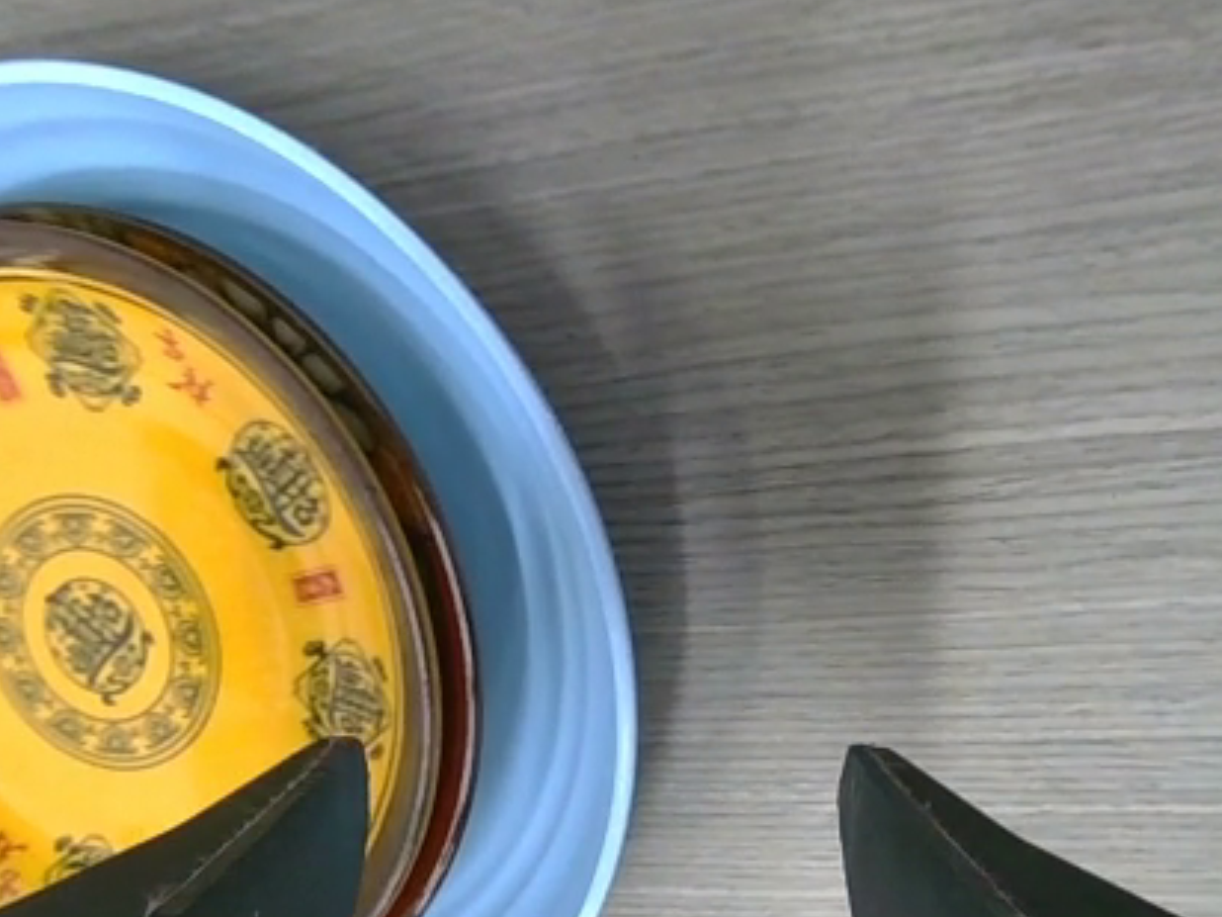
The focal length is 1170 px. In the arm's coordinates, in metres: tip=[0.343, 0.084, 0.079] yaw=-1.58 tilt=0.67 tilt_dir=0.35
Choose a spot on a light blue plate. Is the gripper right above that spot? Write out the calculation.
Light blue plate: pixel (10, 132)
Going straight down, the gripper lands at: (698, 645)
Error right in the image: about -0.112 m
Error up in the image: about 0.086 m
Image right, in the arm's axes = (cos(yaw), sin(yaw)) = (cos(-1.58), sin(-1.58)) = (-0.009, -1.000)
Image up, in the arm's axes = (-sin(yaw), cos(yaw)) = (1.000, -0.009)
Move = error right * image right + error up * image up = -0.112 * (-0.009, -1.000) + 0.086 * (1.000, -0.009) = (0.087, 0.111) m
Goal = tip + move = (0.343, 0.084) + (0.087, 0.111) = (0.430, 0.195) m
Length of the move = sqrt(0.087^2 + 0.111^2) = 0.141 m
Lined up (within 0.02 m)? 0.141 >= 0.02, so no
